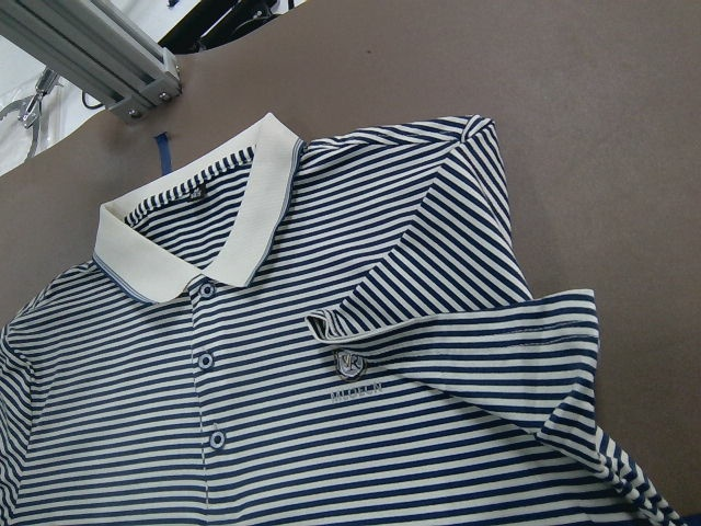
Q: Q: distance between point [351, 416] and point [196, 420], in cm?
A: approx 11 centimeters
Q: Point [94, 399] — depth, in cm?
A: It's 37 centimeters away.
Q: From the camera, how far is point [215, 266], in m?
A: Maybe 0.35 meters.
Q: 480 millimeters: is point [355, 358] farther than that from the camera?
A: no
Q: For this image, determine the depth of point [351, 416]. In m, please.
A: Around 0.29 meters.
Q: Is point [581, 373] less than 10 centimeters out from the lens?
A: no
